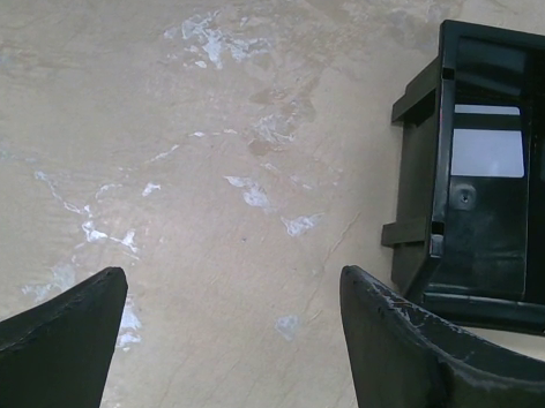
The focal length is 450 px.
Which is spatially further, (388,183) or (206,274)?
(388,183)

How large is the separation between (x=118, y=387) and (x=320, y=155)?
0.211 meters

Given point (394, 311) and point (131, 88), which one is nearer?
point (394, 311)

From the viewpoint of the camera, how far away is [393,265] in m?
0.316

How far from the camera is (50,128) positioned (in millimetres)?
308

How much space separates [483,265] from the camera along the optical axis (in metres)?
0.327

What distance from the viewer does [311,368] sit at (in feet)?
1.007

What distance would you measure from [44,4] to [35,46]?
1.33 inches

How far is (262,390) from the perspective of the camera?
11.88 inches

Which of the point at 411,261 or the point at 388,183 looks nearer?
the point at 411,261

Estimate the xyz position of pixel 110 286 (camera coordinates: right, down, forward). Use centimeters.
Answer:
(-4.7, 2.4, 12.7)

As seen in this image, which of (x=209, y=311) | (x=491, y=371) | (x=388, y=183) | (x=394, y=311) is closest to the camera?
(x=491, y=371)

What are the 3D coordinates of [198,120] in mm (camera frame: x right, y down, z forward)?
(-54, -60, 320)

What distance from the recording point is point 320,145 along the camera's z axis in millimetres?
327

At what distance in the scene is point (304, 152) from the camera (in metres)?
0.325

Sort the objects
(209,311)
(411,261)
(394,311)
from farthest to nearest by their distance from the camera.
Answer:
1. (209,311)
2. (411,261)
3. (394,311)

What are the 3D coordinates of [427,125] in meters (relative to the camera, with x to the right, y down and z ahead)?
(0.093, -0.047, 0.272)

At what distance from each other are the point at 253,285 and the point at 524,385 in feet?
0.869

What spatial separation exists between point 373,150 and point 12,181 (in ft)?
0.840

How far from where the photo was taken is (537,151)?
0.330 metres

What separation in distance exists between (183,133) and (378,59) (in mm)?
157

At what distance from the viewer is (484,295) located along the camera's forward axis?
0.324m

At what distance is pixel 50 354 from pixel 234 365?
0.227 m
